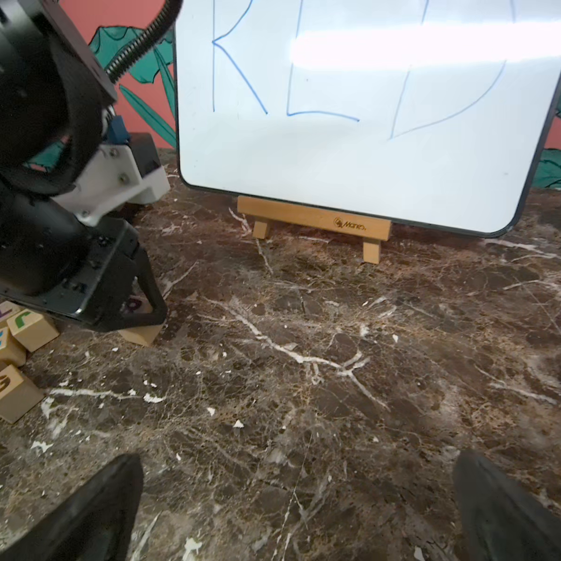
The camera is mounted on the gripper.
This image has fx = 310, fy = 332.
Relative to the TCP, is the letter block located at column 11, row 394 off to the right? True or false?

false

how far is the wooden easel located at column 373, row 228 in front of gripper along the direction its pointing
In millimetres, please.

281 millimetres

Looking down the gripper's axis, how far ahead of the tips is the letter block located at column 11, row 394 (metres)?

0.141 metres

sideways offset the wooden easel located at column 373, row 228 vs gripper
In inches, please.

right: 3.4 inches

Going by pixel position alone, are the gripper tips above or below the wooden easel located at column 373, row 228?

below

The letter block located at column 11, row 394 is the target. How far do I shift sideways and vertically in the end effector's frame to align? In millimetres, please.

left: 246 millimetres; down: 110 millimetres

